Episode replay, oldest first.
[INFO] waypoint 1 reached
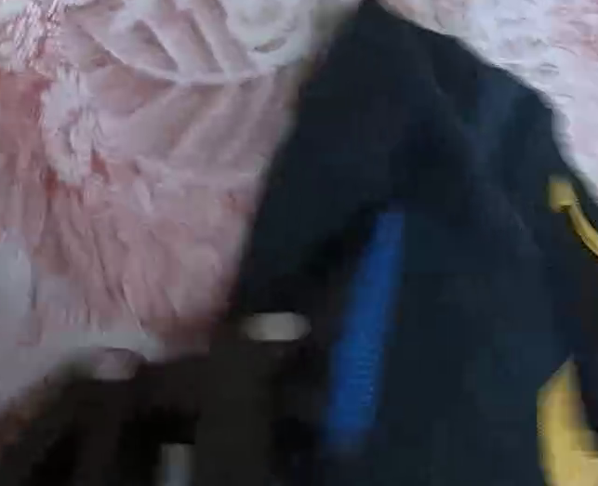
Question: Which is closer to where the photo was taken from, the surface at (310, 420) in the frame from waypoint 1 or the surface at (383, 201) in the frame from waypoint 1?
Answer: Pretty sure it's the surface at (310, 420) in the frame from waypoint 1.

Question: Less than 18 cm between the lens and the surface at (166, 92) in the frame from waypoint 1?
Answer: yes

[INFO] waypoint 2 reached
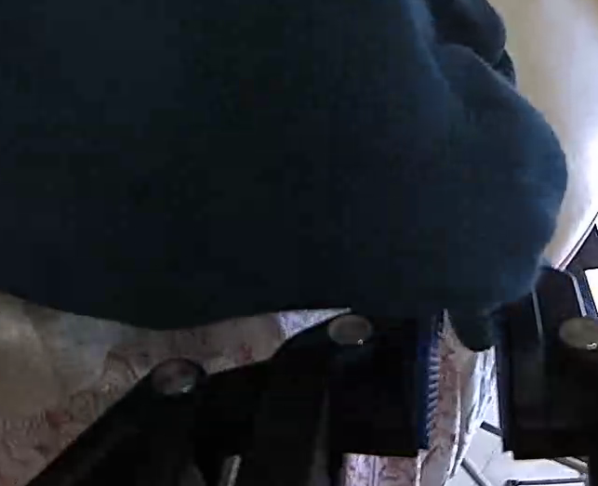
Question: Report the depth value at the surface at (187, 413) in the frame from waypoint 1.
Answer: Its depth is about 7.8 cm.

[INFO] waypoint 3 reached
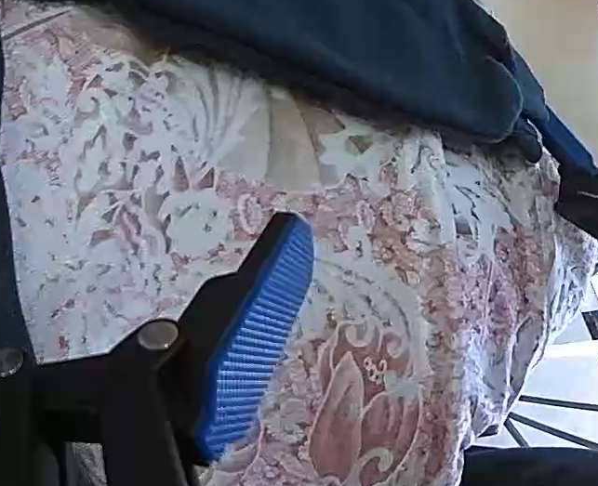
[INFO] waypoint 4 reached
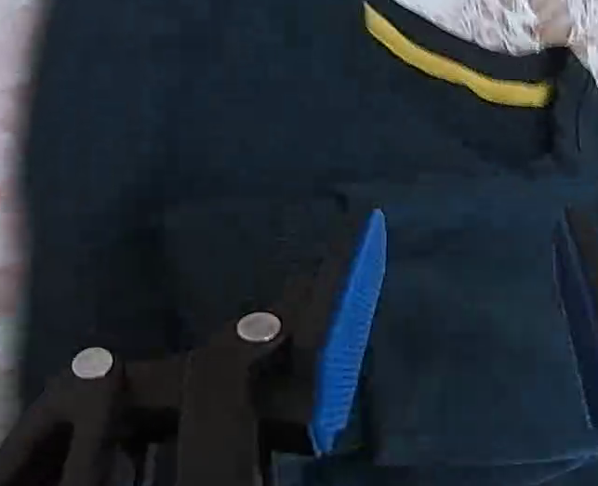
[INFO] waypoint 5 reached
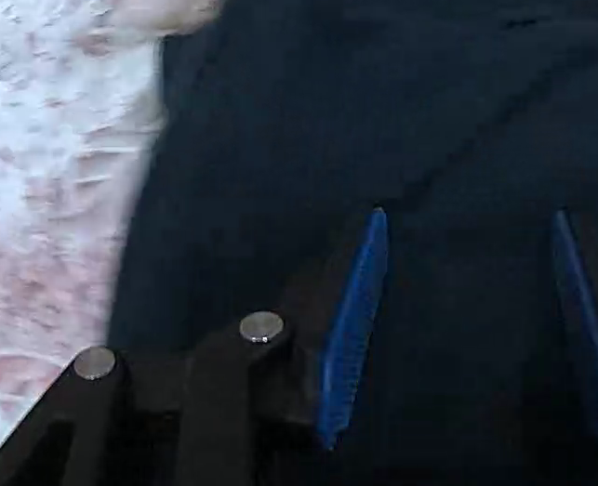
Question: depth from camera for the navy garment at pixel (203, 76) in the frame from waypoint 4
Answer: It's 16.8 cm away.

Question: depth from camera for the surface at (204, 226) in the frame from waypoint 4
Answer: Somewhere near 15.8 cm.

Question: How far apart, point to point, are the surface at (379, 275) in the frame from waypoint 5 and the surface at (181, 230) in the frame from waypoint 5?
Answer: Estimated: 4.9 cm.

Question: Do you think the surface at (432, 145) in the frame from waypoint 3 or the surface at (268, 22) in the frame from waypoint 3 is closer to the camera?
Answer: The closer one is the surface at (268, 22) in the frame from waypoint 3.

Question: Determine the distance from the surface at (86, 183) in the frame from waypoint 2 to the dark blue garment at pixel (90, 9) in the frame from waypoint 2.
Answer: Straight line: 2.8 cm.

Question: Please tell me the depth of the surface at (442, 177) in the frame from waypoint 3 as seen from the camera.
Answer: I'd estimate 25.8 cm.

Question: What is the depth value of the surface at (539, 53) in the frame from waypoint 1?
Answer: Depth: 21.4 cm.

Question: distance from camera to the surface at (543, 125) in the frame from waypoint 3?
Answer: The depth is 28.7 cm.

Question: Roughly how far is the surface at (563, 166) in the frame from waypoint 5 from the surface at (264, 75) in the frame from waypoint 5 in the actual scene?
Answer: That's roughly 7.8 cm.

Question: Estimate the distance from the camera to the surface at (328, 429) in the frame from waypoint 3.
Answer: The depth is 18.7 cm.

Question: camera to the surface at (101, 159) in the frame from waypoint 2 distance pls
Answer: It's 9.2 cm away.

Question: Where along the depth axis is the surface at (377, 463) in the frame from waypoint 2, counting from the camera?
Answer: 14.1 cm from the camera.

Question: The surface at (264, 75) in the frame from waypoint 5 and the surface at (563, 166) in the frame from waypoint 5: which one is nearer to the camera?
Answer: It's the surface at (563, 166) in the frame from waypoint 5.

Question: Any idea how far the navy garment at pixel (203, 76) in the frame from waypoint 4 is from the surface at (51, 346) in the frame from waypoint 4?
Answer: approx 9.0 cm

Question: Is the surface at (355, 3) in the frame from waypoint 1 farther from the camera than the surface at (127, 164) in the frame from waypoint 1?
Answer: yes

